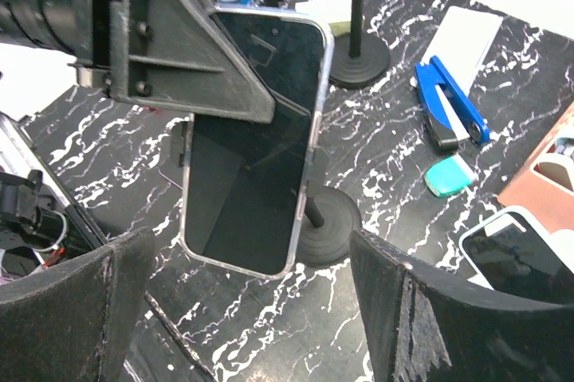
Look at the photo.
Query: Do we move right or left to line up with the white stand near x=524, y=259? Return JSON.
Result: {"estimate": "right"}
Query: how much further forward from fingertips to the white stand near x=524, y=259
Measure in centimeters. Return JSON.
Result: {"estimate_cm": 7.5}
